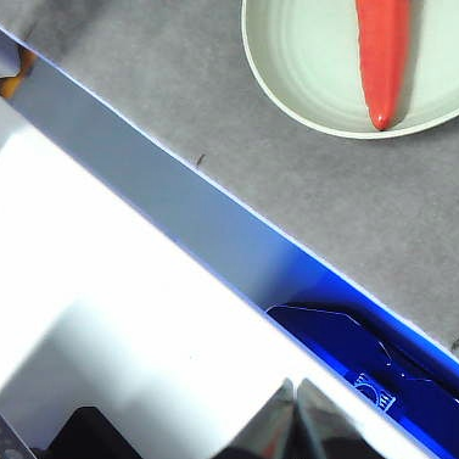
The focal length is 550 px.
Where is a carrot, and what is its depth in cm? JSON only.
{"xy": [382, 18], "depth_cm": 33.3}
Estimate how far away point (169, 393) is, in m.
0.37
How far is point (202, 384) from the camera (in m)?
0.36
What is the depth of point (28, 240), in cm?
44.0
